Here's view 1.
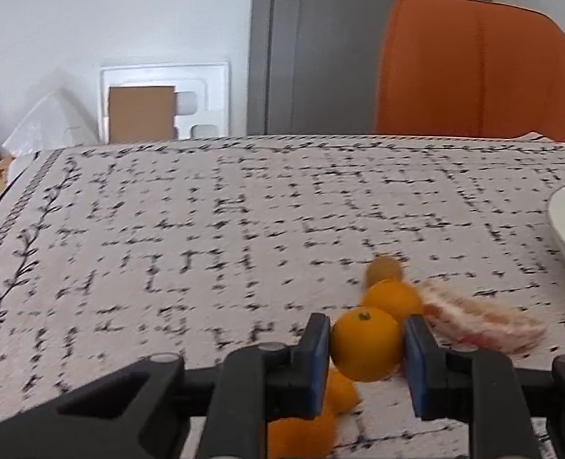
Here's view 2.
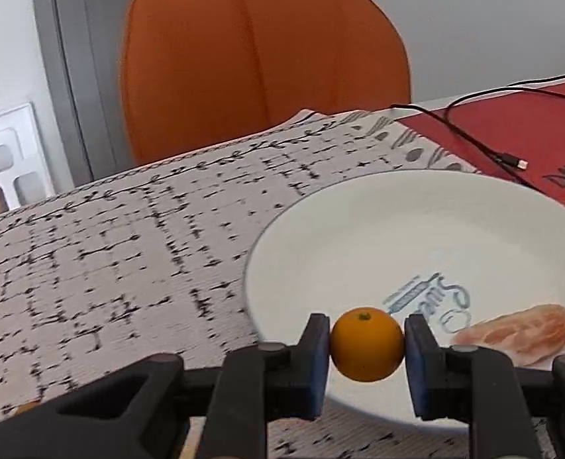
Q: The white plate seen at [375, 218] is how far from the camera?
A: About 321 mm
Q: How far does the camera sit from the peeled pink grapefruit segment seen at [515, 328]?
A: About 220 mm
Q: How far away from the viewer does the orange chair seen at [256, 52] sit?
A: About 759 mm
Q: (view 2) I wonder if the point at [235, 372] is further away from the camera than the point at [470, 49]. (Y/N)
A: N
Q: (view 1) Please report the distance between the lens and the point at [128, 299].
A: About 305 mm
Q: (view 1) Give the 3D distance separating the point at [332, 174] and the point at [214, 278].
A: About 187 mm
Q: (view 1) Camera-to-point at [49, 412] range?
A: About 74 mm
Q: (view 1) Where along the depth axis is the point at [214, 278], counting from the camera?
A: About 326 mm
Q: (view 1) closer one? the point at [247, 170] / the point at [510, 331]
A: The point at [510, 331]
